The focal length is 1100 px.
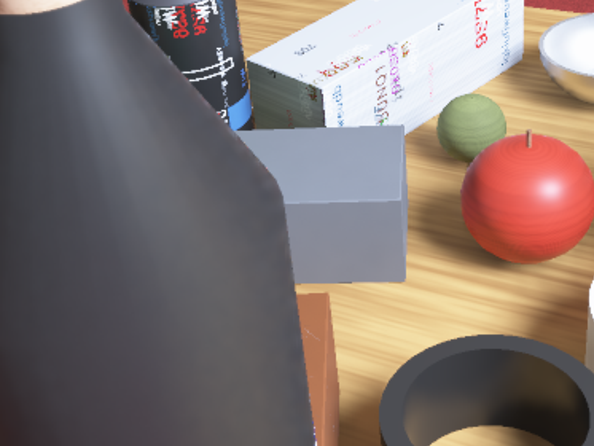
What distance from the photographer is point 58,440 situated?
245 mm

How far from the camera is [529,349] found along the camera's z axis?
48.1 cm

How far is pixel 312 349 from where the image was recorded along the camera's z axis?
18.58 inches

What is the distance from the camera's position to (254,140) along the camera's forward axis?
0.633 metres

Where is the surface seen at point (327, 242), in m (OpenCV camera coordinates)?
(0.016, 0.011, 0.591)

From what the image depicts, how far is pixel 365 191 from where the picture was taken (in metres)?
0.579

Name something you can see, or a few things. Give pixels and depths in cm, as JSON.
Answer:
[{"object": "box", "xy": [394, 50], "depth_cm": 68.5}, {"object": "ball", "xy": [470, 126], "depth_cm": 66.4}, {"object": "bottle", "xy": [117, 289], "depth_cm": 22.7}]

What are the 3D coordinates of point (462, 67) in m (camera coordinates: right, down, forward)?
(0.112, -0.105, 0.744)

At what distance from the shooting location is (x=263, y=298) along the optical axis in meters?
0.249

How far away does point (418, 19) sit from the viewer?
2.335 ft

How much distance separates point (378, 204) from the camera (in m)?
0.573
